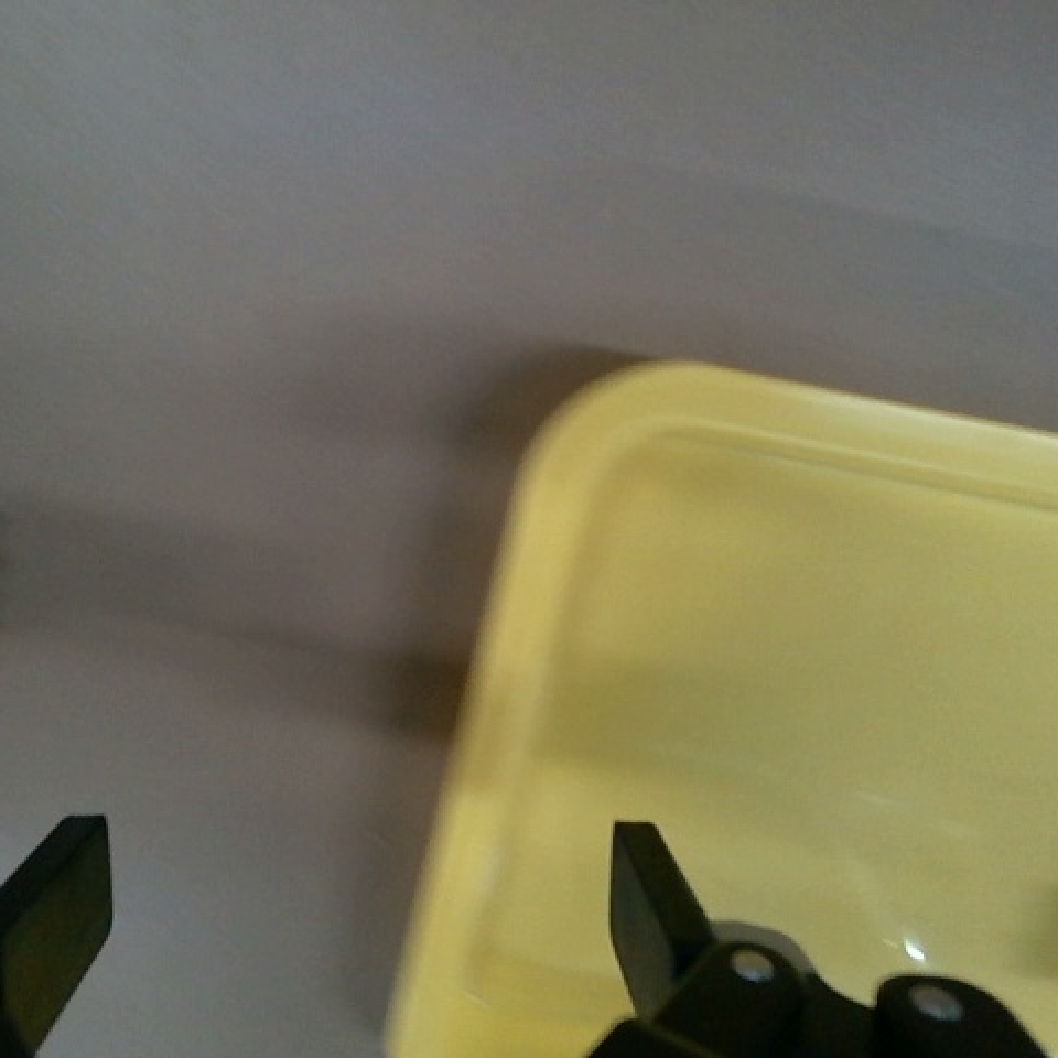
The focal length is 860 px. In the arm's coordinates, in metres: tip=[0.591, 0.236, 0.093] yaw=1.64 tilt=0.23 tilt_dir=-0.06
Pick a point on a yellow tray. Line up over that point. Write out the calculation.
Yellow tray: at (805, 629)
Spot straight below the gripper: (396, 623)
Offset right in the image ≈ 0.120 m
Offset up in the image ≈ -0.001 m
Image right, in the arm's axes = (cos(yaw), sin(yaw)) = (cos(1.64), sin(1.64)) = (-0.069, 0.998)
Image up, in the arm's axes = (-sin(yaw), cos(yaw)) = (-0.998, -0.069)
Move = offset right · image right + offset up · image up = 0.120 · (-0.069, 0.998) + (-0.001) · (-0.998, -0.069) = (-0.007, 0.120) m
New position = tip + move = (0.591, 0.236) + (-0.007, 0.120) = (0.584, 0.356) m
Length of the move = √((-0.007)² + 0.120²) = 0.120 m
Lined up before the move (within 0.02 m)? 0.120 ≥ 0.02, so no
